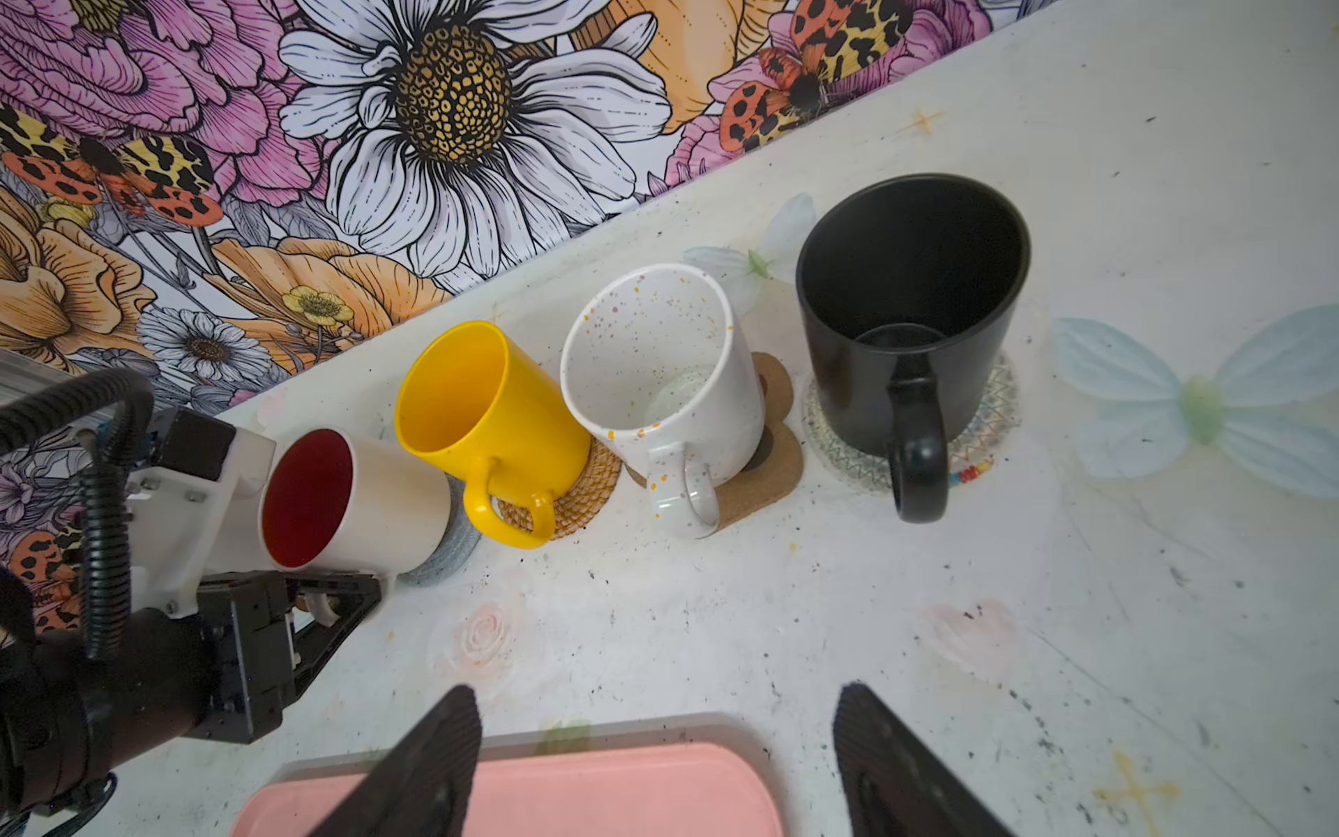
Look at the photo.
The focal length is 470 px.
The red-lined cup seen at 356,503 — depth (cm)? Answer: The depth is 27.5 centimetres.
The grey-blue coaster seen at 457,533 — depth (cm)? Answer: The depth is 35.2 centimetres.
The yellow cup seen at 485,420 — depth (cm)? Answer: The depth is 24.0 centimetres.
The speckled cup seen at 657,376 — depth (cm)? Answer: The depth is 30.3 centimetres.
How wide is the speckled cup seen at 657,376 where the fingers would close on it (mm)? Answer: It measures about 75 millimetres.
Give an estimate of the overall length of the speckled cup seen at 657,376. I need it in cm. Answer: It's about 11.6 centimetres long.
